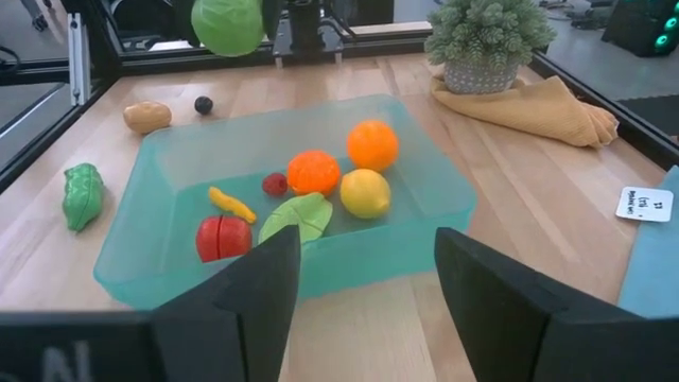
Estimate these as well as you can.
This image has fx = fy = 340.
> Report the 3D vector pointing from the gripper's fingertips to the small red berry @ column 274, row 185. Axes: x right, y up, z backward. Units: cm.
[-7.4, 2.2, -23.2]
> Tell me where the lemon is, measured from the fingertips: x, y, z in cm, camera axes x right, y up, z backward.
[1.2, 1.9, -18.6]
